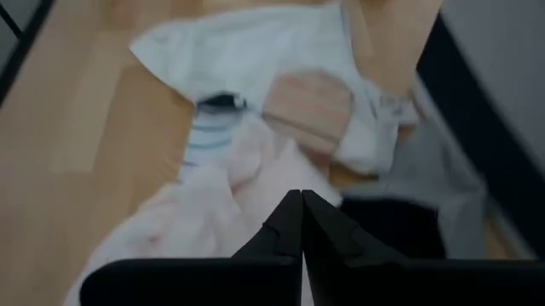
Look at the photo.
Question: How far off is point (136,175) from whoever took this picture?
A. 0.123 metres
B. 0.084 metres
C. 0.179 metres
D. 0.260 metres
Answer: D.

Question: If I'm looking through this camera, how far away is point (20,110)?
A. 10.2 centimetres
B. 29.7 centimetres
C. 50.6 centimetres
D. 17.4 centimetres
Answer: B.

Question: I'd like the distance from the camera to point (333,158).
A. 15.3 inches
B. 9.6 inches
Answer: B.

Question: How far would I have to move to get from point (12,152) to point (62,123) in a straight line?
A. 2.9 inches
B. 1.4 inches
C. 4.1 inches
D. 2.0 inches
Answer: D.

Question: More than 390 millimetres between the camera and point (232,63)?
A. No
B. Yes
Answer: A.

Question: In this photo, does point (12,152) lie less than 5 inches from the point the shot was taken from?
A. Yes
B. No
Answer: B.

